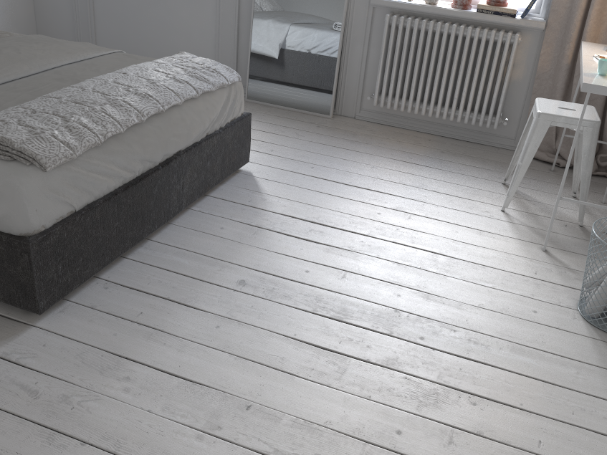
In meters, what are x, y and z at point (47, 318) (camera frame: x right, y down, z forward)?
(-0.89, 0.32, 2.20)

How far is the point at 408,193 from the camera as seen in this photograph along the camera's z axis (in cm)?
342

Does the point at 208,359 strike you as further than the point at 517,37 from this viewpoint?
No

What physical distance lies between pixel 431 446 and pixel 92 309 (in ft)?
4.11

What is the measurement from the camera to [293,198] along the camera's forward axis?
324 centimetres

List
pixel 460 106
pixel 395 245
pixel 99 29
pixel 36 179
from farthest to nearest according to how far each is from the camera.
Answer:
pixel 99 29 → pixel 460 106 → pixel 395 245 → pixel 36 179

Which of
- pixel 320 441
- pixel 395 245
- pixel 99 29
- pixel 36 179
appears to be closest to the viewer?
pixel 320 441

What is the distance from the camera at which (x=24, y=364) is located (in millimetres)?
1981

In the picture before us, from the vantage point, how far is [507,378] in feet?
6.96

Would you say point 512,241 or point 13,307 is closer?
point 13,307

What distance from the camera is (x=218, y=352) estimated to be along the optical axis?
2.12 metres

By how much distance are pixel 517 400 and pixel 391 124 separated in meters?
2.72

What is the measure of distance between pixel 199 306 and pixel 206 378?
0.40m

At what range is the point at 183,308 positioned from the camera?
232cm

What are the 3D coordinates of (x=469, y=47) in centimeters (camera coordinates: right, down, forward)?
(106, -115, 406)

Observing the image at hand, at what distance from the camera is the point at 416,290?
2566 millimetres

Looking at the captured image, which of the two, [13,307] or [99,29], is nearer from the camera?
[13,307]

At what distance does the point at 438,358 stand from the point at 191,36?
11.3ft

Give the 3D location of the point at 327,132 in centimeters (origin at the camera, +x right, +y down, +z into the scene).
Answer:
(16, -62, 419)

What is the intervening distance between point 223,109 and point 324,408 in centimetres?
166

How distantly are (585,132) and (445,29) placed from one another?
1258mm

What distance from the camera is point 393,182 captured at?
3.54 m

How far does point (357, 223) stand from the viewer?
3.05m
